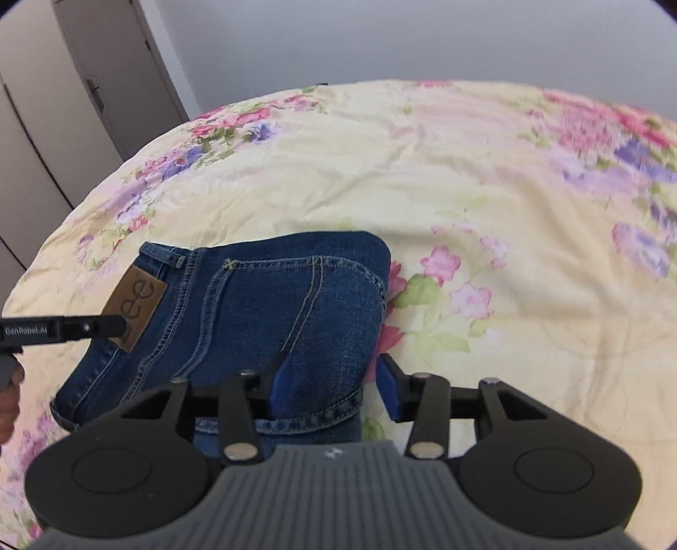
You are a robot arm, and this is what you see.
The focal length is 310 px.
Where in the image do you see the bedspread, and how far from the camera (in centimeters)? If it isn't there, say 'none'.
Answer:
(507, 211), 25 centimetres
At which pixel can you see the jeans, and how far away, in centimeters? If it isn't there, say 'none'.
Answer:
(263, 312), 20 centimetres
